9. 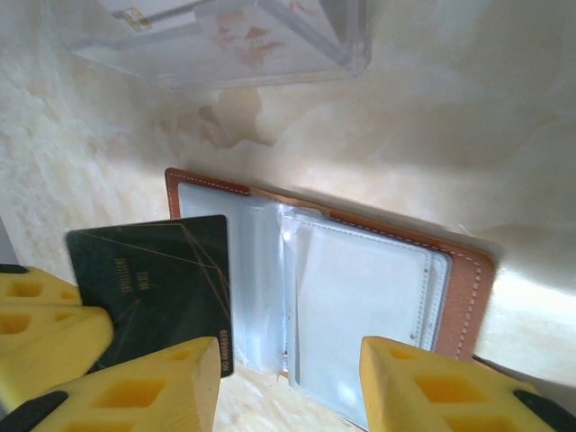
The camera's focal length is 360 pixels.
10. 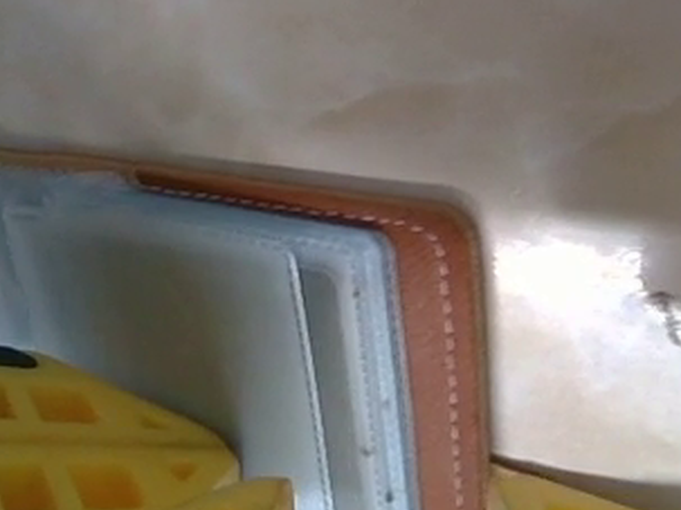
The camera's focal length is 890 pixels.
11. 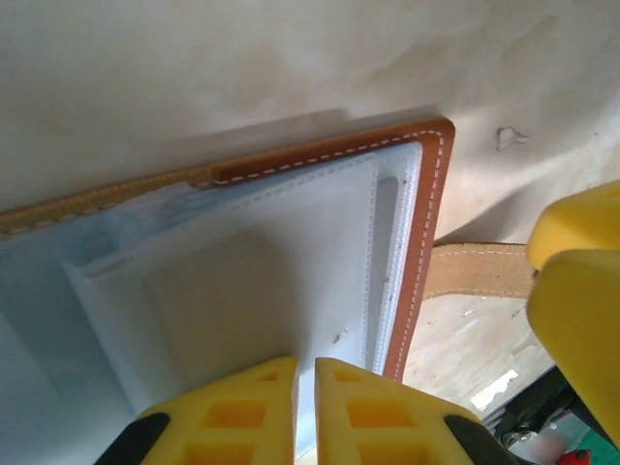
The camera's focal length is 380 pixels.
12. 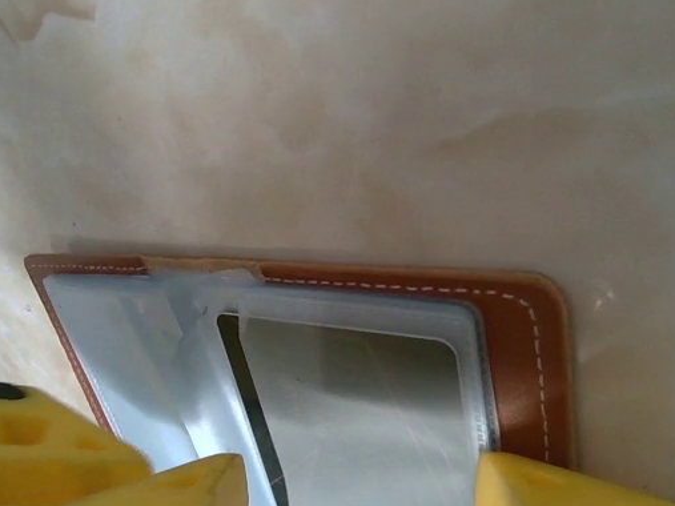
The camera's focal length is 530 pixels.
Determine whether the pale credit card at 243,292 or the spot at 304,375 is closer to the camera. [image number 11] The pale credit card at 243,292
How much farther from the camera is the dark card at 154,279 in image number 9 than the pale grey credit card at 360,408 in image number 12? 27 mm
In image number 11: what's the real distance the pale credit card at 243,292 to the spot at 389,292 48 mm
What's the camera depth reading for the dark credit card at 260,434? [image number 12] 130 mm
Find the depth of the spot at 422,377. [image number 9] 69 mm
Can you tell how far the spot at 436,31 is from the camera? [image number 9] 97 mm
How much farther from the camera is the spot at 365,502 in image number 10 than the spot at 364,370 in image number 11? 61 mm
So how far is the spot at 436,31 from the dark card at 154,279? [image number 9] 122 mm
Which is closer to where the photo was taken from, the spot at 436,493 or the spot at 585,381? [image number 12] The spot at 585,381
